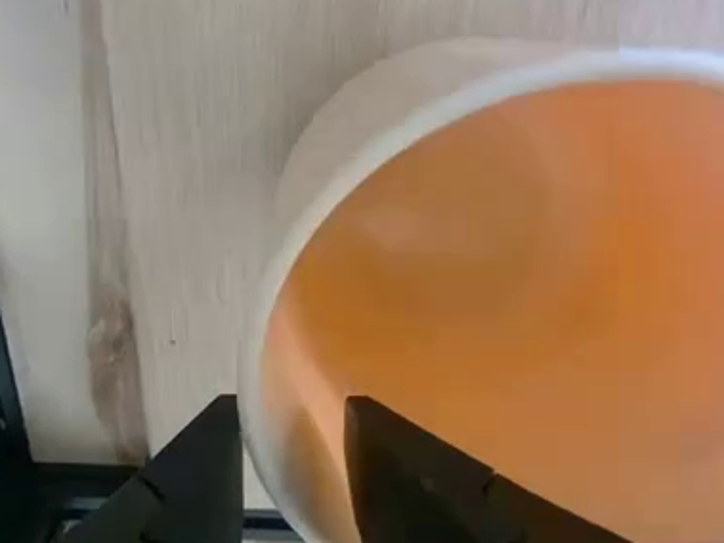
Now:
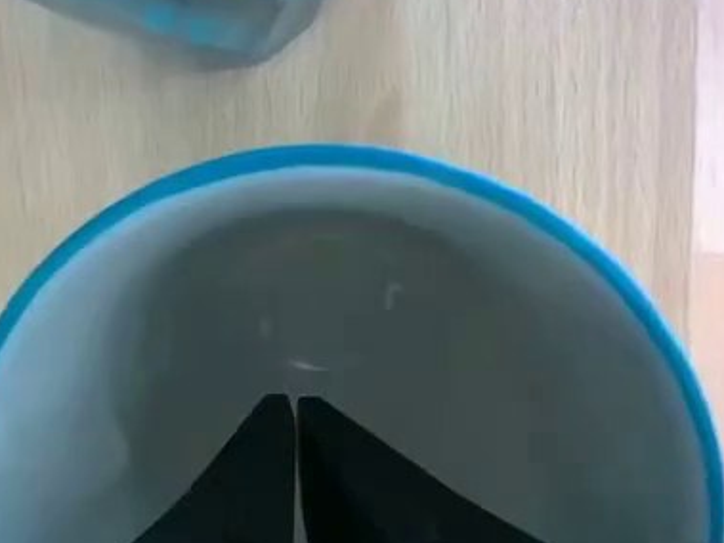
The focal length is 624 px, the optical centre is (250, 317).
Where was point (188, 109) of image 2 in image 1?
out of view
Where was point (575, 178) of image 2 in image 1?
out of view
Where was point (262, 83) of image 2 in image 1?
out of view
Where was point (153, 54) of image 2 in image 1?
out of view
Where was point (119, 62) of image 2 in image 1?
out of view
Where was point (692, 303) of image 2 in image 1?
out of view
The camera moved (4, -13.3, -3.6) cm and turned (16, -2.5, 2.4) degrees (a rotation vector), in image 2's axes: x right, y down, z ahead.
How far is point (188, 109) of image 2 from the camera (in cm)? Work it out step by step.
In image 1: out of view, so can't triangulate
Depth ≈ 21.0 cm
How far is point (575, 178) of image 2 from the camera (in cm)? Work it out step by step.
In image 1: out of view, so can't triangulate
Depth ≈ 19.9 cm
